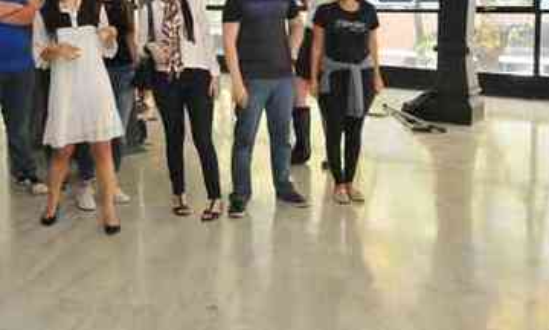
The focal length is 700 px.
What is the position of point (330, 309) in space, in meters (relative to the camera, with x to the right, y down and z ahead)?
(0.21, 0.56, 2.89)

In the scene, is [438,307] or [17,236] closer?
[438,307]

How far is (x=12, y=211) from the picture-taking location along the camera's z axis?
404cm

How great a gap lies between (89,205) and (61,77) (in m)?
0.89

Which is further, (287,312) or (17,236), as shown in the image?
(17,236)

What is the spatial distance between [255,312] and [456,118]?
430 centimetres

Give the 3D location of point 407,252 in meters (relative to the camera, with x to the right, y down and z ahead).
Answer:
(0.63, 0.41, 3.50)

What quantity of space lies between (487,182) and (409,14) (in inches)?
189

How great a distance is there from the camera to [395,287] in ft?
10.2

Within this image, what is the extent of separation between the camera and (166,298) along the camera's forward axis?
2955 millimetres

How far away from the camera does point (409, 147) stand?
5.67 metres

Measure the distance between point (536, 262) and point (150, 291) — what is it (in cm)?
178

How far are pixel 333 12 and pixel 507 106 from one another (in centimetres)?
428

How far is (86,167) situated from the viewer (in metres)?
4.13

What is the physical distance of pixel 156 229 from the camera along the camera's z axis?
12.3ft

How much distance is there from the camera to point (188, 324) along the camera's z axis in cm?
273

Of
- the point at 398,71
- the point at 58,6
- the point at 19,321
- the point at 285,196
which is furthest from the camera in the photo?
the point at 398,71

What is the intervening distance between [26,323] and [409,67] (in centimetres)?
722

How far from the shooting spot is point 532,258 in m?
3.48

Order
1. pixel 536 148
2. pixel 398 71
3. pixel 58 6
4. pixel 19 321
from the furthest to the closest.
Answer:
pixel 398 71 → pixel 536 148 → pixel 58 6 → pixel 19 321

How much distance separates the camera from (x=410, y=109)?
6.74 metres

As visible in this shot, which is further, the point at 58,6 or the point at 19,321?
the point at 58,6

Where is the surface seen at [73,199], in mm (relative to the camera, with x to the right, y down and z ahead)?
(-1224, 209, 4236)
